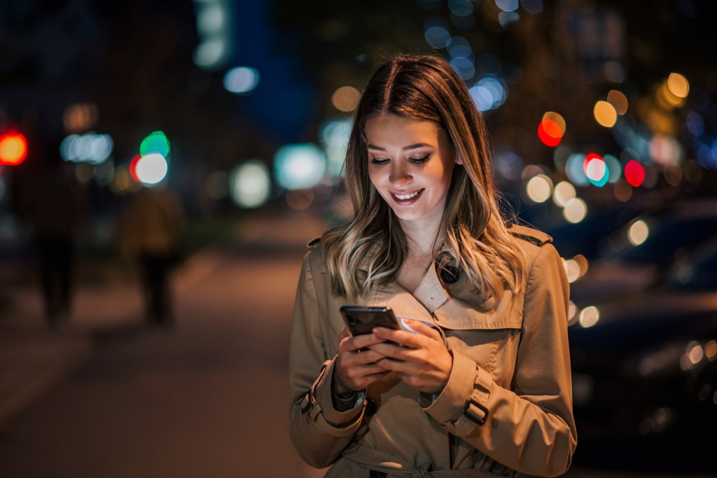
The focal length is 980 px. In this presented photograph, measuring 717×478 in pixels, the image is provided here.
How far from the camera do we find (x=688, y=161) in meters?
31.0

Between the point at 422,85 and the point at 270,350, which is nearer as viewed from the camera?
the point at 422,85

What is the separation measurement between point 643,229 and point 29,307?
10406 mm

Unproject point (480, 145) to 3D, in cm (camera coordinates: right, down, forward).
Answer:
(35, -27, 277)

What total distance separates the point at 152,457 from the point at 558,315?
5.46 metres

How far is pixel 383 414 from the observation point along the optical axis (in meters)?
2.58

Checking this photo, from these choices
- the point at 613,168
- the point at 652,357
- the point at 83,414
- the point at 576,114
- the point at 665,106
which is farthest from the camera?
the point at 613,168

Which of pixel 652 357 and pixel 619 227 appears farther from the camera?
pixel 619 227

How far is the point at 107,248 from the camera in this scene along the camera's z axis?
30125mm

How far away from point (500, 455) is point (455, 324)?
35 centimetres

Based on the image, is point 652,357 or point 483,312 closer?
point 483,312

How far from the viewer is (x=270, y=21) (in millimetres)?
23031

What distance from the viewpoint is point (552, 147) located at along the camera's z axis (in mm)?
23938

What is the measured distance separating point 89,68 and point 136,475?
27.7 meters

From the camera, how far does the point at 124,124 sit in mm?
32281

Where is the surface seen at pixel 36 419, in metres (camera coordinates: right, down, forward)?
(-2.92, 1.64, 8.83)

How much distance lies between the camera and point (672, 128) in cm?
2881

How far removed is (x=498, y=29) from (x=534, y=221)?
5.66 meters

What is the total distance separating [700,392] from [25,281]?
16.5 m

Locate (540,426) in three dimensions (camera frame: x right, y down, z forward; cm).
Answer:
(46, 48, 248)

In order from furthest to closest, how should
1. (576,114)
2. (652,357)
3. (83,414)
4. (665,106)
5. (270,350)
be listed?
(665,106), (576,114), (270,350), (83,414), (652,357)

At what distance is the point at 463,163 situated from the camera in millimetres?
2693

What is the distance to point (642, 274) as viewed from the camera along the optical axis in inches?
378
